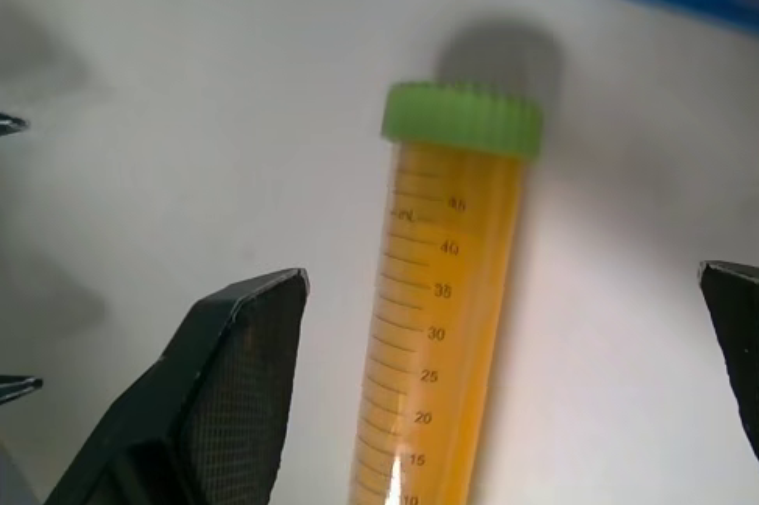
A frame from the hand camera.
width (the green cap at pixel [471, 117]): 1.2 centimetres.
